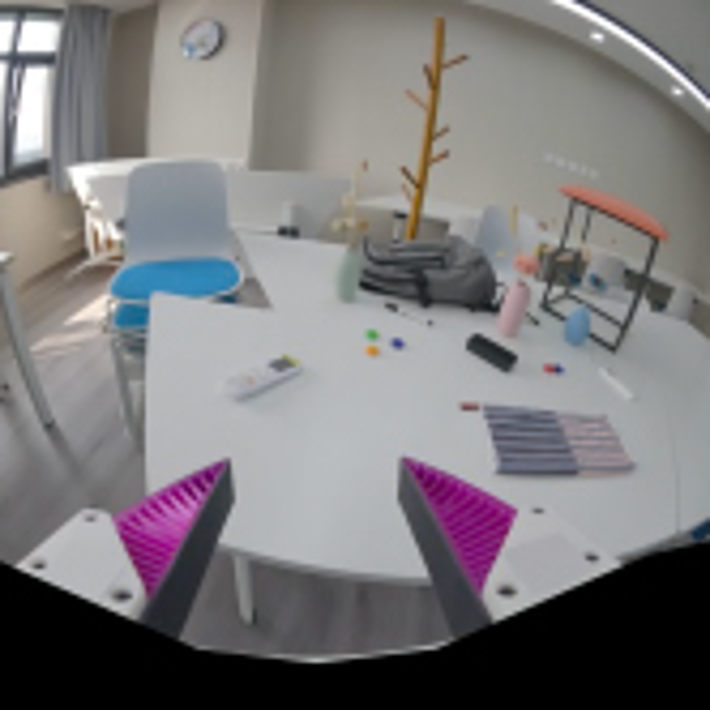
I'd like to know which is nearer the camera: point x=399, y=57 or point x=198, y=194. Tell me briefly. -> Point x=198, y=194.
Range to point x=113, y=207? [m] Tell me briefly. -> Looks like 1.72 m.
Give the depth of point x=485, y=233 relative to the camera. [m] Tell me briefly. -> 1.89 m from the camera.
